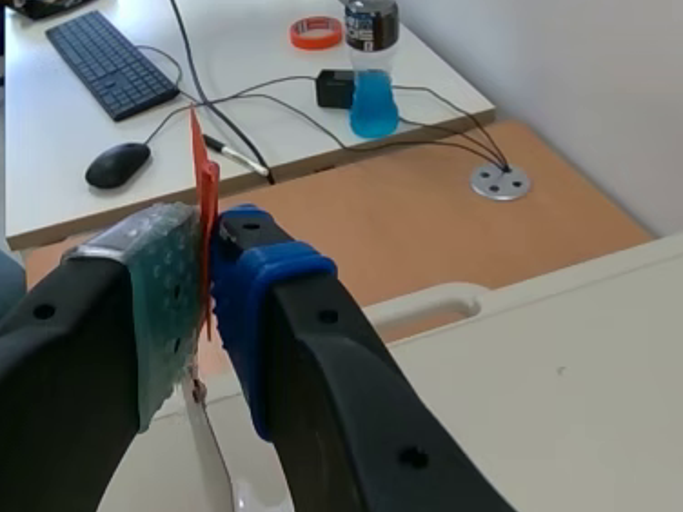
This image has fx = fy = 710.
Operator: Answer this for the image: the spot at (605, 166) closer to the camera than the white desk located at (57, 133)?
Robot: Yes.
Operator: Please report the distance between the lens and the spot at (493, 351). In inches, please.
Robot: 17.5 in.
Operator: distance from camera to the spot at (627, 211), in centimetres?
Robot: 87.2 cm.
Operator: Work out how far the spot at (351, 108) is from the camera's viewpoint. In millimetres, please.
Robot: 996 mm.
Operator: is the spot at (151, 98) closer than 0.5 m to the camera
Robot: No.
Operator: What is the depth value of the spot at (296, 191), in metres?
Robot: 0.926 m.
